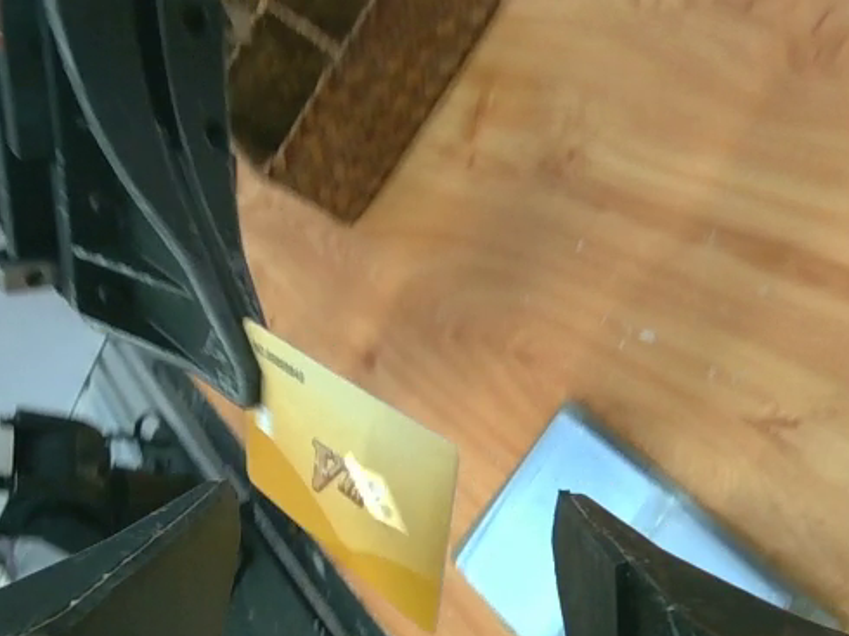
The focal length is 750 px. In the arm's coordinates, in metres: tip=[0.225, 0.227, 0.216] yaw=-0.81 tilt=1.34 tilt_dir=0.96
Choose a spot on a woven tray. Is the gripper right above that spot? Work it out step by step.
Woven tray: at (345, 64)
Spot straight below the gripper: (449, 517)
Error right in the image ≈ -0.165 m
Error up in the image ≈ 0.336 m
Image right, in the arm's axes = (cos(yaw), sin(yaw)) = (cos(-0.81), sin(-0.81)) = (0.689, -0.724)
Image up, in the arm's axes = (-sin(yaw), cos(yaw)) = (0.724, 0.689)
Move = error right · image right + error up · image up = -0.165 · (0.689, -0.724) + 0.336 · (0.724, 0.689) = (0.130, 0.351) m
Goal = tip + move = (0.225, 0.227) + (0.130, 0.351) = (0.355, 0.578) m
Length of the move = √(0.130² + 0.351²) = 0.374 m
Lined up (within 0.02 m)? 0.374 ≥ 0.02, so no
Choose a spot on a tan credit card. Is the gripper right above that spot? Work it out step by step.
Tan credit card: at (350, 467)
Spot straight below the gripper: (449, 517)
Error right in the image ≈ -0.029 m
Error up in the image ≈ 0.018 m
Image right, in the arm's axes = (cos(yaw), sin(yaw)) = (cos(-0.81), sin(-0.81)) = (0.689, -0.724)
Image up, in the arm's axes = (-sin(yaw), cos(yaw)) = (0.724, 0.689)
Move = error right · image right + error up · image up = -0.029 · (0.689, -0.724) + 0.018 · (0.724, 0.689) = (-0.007, 0.033) m
Goal = tip + move = (0.225, 0.227) + (-0.007, 0.033) = (0.218, 0.260) m
Length of the move = √((-0.007)² + 0.033²) = 0.034 m
Lined up (within 0.02 m)? 0.034 ≥ 0.02, so no
